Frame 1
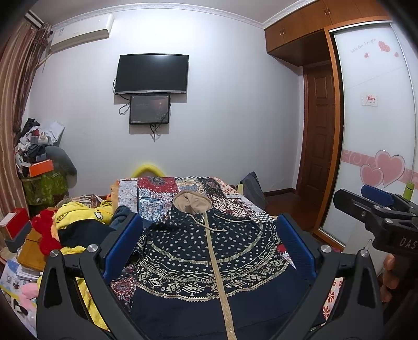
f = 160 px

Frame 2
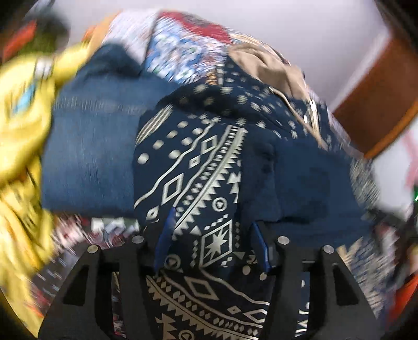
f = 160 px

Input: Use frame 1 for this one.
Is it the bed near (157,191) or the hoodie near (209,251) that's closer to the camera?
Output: The nearer one is the hoodie.
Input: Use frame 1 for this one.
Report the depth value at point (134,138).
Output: 4.7 feet from the camera.
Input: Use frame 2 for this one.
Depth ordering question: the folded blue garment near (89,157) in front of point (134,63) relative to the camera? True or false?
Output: True.
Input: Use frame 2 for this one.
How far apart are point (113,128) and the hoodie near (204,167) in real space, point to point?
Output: Close to 0.4 feet.
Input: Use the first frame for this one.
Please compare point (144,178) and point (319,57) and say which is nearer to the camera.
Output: Point (144,178) is the nearer one.
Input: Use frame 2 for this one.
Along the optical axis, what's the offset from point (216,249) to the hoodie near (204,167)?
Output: The hoodie near (204,167) is 0.1 feet farther back.
